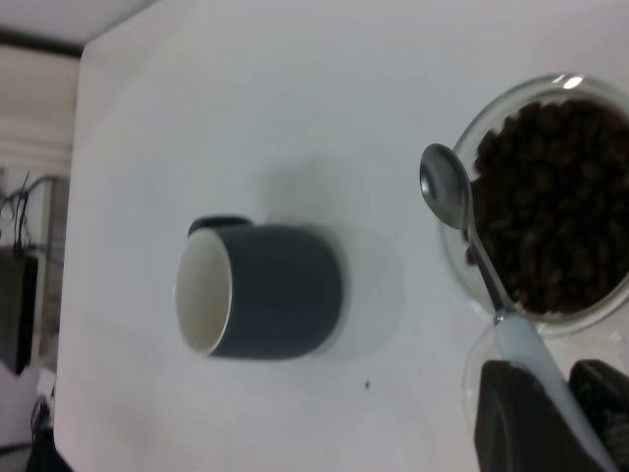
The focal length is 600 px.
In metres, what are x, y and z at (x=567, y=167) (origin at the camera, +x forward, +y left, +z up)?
(0.211, -0.090, 0.026)

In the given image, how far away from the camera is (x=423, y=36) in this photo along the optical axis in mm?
356

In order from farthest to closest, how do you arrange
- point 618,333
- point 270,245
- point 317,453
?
point 317,453
point 270,245
point 618,333

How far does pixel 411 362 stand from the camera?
352 mm

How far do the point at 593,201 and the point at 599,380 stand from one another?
0.354 ft

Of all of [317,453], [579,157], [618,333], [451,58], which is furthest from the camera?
[317,453]

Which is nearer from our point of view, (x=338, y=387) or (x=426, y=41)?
(x=426, y=41)

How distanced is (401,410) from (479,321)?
0.260ft

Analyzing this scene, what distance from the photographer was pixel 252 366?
1.593 ft

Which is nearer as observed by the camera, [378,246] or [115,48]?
[378,246]

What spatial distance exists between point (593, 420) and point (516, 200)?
121mm

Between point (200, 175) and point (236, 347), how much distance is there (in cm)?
25.0

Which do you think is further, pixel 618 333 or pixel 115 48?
pixel 115 48

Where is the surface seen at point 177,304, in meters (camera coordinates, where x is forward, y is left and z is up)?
(0.399, 0.088, -0.042)

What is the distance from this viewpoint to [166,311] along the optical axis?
616 millimetres

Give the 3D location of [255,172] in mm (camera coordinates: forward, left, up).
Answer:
(494, 45, 57)

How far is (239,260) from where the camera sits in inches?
13.81

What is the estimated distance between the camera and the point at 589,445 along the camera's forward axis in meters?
0.112

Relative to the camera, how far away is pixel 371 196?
0.383 metres

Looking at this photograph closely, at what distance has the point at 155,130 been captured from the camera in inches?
25.87

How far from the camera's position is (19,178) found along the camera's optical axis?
4.702ft

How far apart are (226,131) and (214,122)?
0.025 m

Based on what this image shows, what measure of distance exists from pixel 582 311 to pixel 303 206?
0.260 metres
